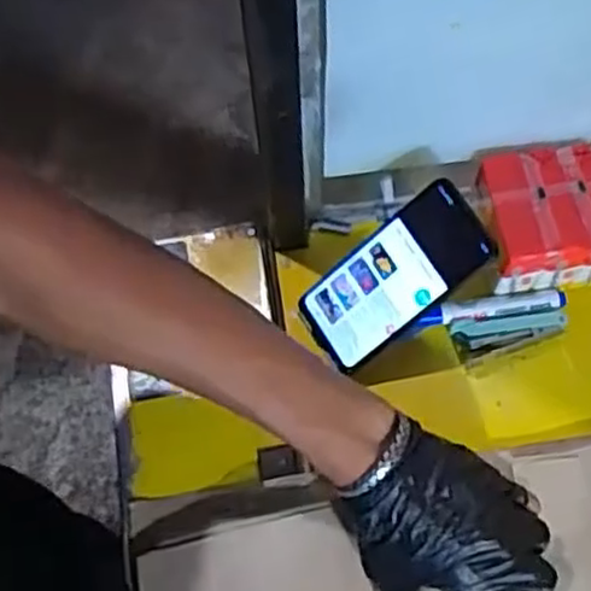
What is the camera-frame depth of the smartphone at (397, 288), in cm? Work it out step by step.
Edge pixels: (316, 343), (473, 209)
Actual span across the view ≈ 15.1 cm
Span in pixels = √((473 - 316)² + (343 - 209)²) = 206 px
Focal length ≈ 820 px
Depth = focal length · actual span / span in pixels = 820 · 15.1 / 206 = 60.1 cm
